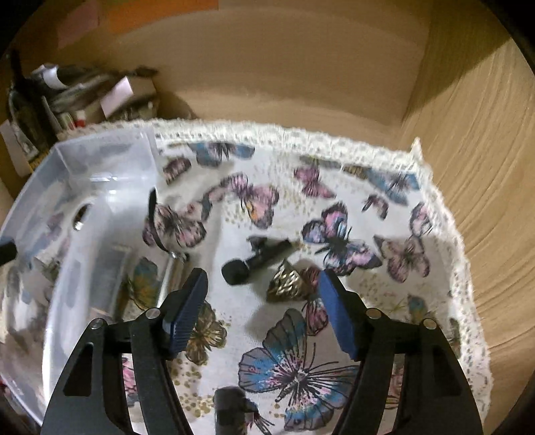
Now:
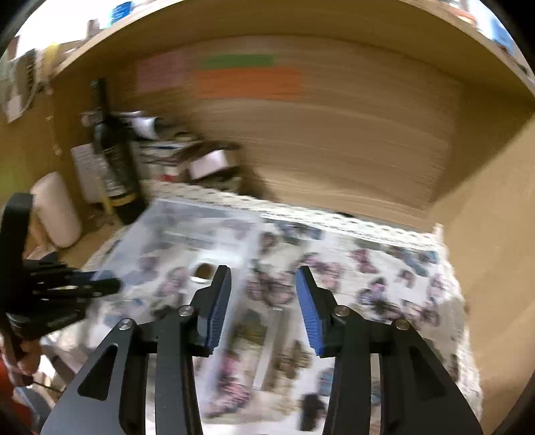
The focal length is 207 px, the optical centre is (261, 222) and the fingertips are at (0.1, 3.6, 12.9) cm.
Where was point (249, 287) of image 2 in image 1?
[146, 228]
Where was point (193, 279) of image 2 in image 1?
[74, 226]
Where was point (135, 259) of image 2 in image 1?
[45, 220]
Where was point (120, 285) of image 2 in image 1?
[18, 249]
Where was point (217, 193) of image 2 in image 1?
[124, 124]
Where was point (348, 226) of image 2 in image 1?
[290, 141]
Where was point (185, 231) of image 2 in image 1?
[87, 174]
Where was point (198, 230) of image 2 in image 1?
[98, 170]
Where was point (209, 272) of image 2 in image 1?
[86, 212]
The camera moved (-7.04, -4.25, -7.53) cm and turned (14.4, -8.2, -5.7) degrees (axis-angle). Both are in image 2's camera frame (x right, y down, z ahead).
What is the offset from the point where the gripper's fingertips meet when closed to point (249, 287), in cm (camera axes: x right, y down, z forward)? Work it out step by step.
Match in image 1: (146, 228)
Lens distortion: too large to triangulate
Estimated depth ~ 25.9 cm
Right of the camera ~ -1.6 cm
Down from the camera ~ 8.5 cm
From the fingertips = (right, down, depth) - fingertips = (-1.6, 8.5, 25.9) - (0.1, 3.6, 12.9) = (-1.7, 4.9, 13.0) cm
Would closing now pinch that exact spot? no
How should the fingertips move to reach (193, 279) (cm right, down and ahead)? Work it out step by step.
Match in image 1: (74, 226)
Lens distortion: too large to triangulate
Estimated depth ~ 22.1 cm
Right of the camera ~ -7.8 cm
Down from the camera ~ 6.5 cm
From the fingertips = (right, down, depth) - fingertips = (-7.8, 6.5, 22.1) - (0.1, 3.6, 12.9) = (-7.9, 2.9, 9.2) cm
Would closing now pinch that exact spot? no
